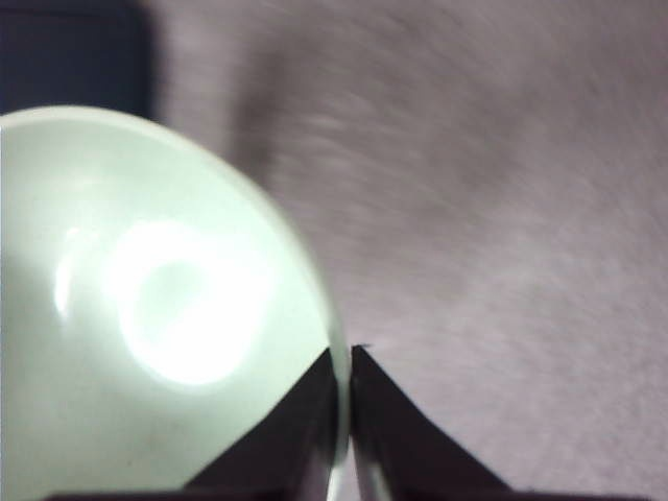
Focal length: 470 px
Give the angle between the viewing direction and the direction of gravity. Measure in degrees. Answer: 16 degrees
